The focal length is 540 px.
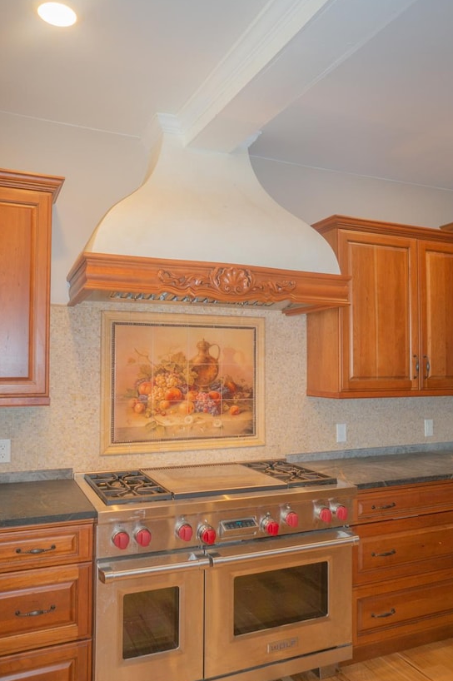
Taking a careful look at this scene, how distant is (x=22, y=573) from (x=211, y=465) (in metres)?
1.15

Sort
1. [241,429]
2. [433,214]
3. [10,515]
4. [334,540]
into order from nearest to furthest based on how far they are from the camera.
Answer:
[10,515], [334,540], [241,429], [433,214]

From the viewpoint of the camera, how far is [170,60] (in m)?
2.19

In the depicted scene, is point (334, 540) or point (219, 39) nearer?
point (219, 39)

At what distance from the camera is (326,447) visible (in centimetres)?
323

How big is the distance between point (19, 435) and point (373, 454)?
211cm

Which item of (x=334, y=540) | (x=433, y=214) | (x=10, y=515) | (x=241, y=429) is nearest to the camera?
(x=10, y=515)

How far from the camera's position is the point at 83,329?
269 cm

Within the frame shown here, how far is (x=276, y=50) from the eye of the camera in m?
1.87

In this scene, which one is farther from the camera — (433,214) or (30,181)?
(433,214)

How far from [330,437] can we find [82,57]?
2362 mm

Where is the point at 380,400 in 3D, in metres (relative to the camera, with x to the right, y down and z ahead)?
(0.99, 0.38, 3.42)

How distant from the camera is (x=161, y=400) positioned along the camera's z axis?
9.25 ft

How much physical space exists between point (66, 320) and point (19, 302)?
41 centimetres

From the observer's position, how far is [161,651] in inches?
84.1

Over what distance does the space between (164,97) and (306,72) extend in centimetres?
77

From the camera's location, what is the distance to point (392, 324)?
10.1ft

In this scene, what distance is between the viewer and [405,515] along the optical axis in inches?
107

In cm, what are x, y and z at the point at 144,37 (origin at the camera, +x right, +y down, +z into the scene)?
(-31, -114, 204)

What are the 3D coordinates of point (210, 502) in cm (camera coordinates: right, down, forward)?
(-7, 69, 225)

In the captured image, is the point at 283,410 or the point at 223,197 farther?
the point at 283,410

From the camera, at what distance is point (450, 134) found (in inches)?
114

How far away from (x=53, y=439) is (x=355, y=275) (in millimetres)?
1824
